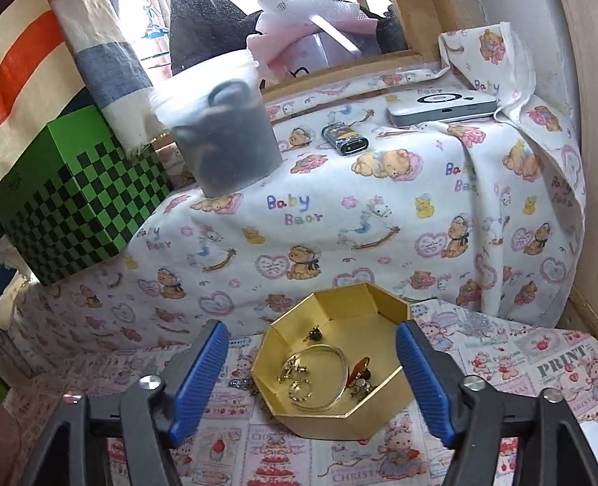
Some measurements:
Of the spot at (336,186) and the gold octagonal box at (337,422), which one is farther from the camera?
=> spot at (336,186)
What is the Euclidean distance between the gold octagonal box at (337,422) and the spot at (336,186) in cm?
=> 15.3
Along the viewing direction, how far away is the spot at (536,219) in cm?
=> 20.1
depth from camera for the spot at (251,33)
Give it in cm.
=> 36.7
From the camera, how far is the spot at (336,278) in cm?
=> 25.2
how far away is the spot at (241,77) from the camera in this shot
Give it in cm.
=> 19.1
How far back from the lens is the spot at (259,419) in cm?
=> 20.7
